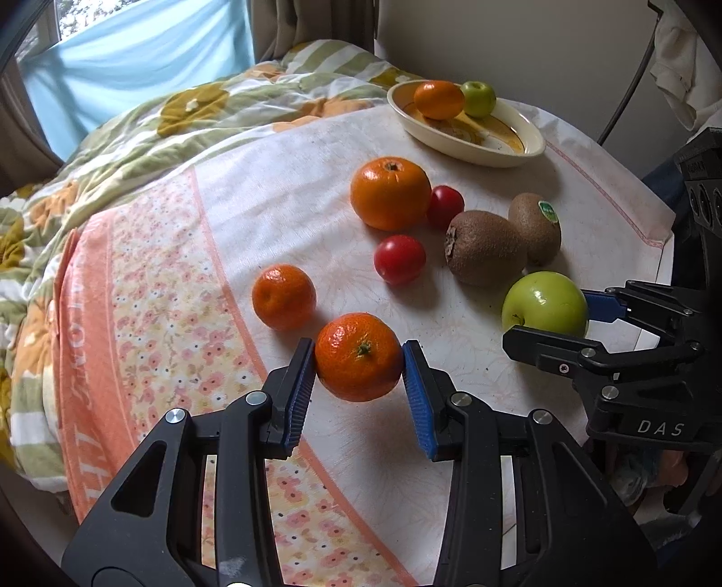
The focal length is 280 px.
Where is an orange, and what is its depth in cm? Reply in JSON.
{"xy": [389, 190], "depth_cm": 17.2}
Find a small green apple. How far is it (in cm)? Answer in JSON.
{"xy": [545, 300], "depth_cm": 12.0}
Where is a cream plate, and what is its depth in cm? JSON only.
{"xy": [457, 143], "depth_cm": 22.4}
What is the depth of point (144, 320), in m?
0.156
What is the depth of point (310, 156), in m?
0.251
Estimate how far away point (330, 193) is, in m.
0.223
